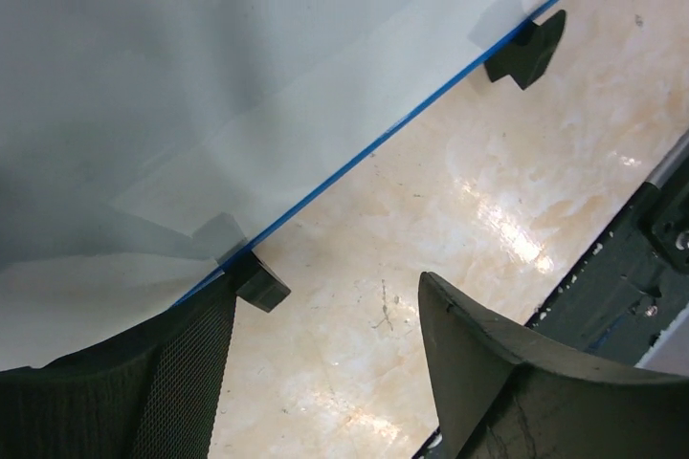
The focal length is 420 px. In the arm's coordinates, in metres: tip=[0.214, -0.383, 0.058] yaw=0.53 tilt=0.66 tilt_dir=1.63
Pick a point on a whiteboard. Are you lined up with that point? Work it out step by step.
Whiteboard: pixel (130, 120)
Spot straight below the gripper: (296, 247)
Gap right in the image ≈ -0.061 m
Gap up in the image ≈ 0.056 m
Image right, in the arm's axes = (cos(yaw), sin(yaw)) = (cos(0.53), sin(0.53)) = (0.863, 0.506)
Image up, in the arm's axes = (-sin(yaw), cos(yaw)) = (-0.506, 0.863)
Move = gap right × image right + gap up × image up = -0.061 × (0.863, 0.506) + 0.056 × (-0.506, 0.863) = (-0.081, 0.017) m
Goal = tip + move = (0.214, -0.383) + (-0.081, 0.017) = (0.133, -0.366) m
Distance to move = √((-0.081)² + 0.017²) = 0.083 m
Lined up (within 0.02 m)? 0.083 ≥ 0.02, so no
